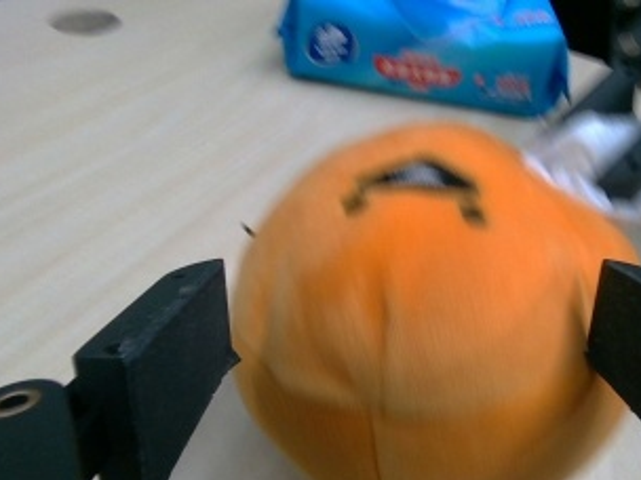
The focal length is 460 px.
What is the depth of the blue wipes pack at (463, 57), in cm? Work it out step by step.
Physical span ≈ 19.5 cm
Edge pixels: (285, 57), (566, 57)
Apparent span = 566 − 285 = 281 px
Depth = focal length × physical span ÷ apparent span = 460 × 19.5 ÷ 281 = 31.9 cm
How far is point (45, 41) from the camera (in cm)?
33.6
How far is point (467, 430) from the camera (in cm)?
9.8
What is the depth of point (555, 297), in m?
0.094
